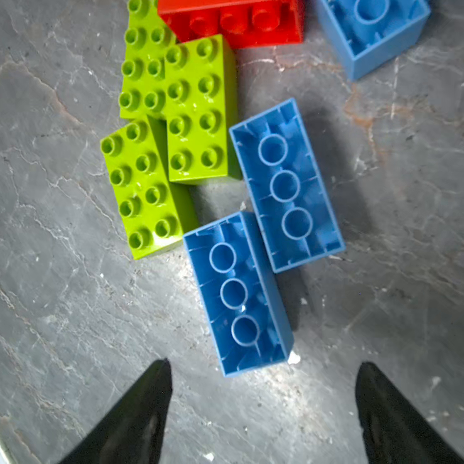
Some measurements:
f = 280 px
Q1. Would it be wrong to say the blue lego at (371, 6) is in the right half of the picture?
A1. no

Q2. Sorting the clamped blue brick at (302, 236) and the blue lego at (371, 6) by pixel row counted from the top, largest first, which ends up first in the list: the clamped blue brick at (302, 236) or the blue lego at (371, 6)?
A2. the clamped blue brick

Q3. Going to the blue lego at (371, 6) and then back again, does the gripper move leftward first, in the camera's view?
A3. no

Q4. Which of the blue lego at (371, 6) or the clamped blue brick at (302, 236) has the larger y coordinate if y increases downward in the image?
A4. the clamped blue brick

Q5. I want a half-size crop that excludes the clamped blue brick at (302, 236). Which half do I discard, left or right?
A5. right

